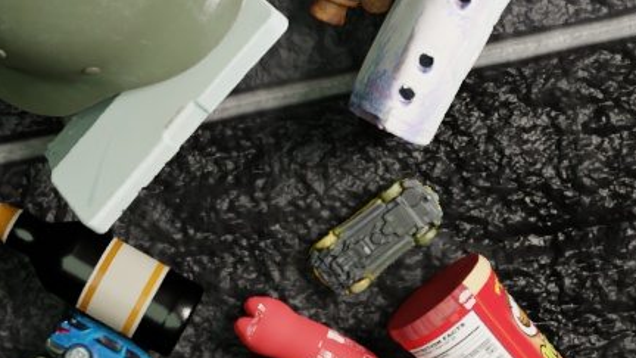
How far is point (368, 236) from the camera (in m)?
0.977
